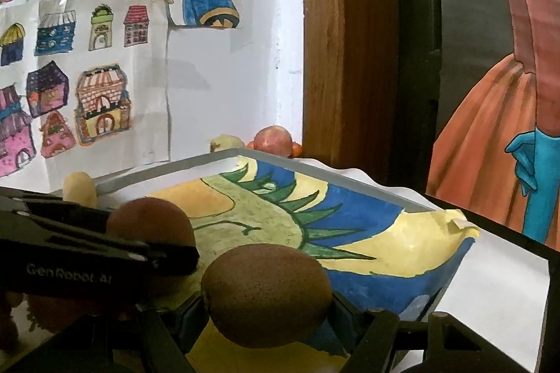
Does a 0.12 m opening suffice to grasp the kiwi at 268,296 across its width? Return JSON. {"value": true}
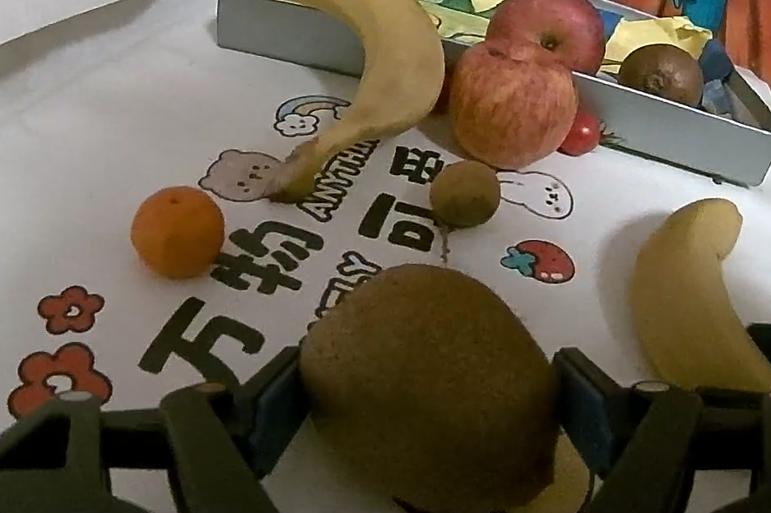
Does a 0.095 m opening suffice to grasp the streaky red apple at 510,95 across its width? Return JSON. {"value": true}
